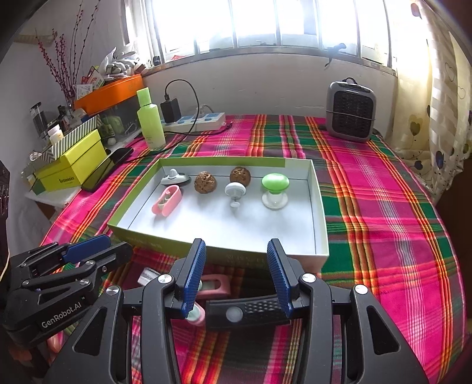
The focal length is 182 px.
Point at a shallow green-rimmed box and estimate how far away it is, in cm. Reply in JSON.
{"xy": [320, 207], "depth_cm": 17.2}
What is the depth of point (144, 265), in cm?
17.9
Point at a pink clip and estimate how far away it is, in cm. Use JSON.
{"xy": [166, 201], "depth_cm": 23.5}
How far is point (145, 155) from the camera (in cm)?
37.6
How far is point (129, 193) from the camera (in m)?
0.22
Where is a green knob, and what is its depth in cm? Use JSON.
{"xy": [275, 184], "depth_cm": 20.4}
